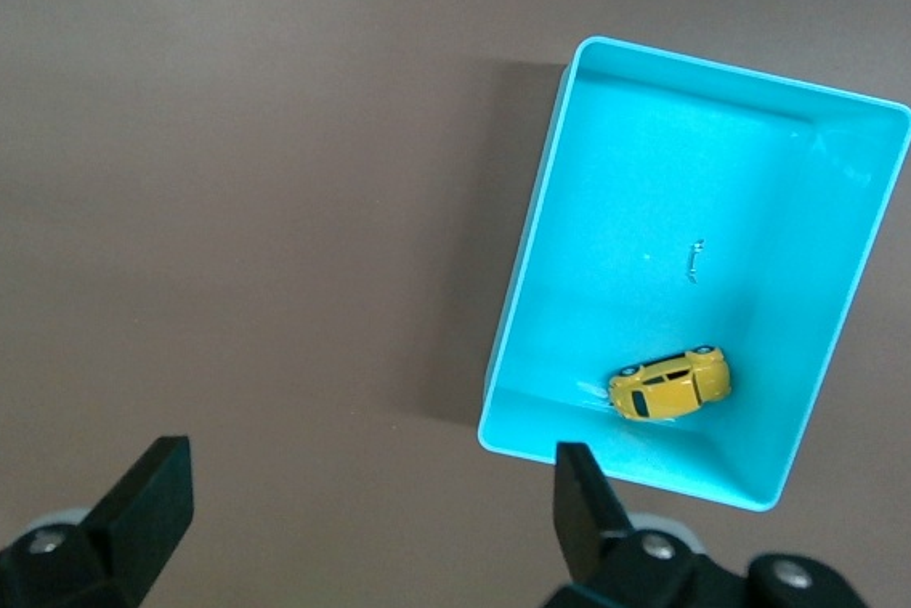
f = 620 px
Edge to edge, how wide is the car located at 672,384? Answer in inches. Roughly 2.0 inches
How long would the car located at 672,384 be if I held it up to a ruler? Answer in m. Roughly 0.106 metres
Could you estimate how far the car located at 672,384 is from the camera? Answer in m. Roughly 0.538 metres
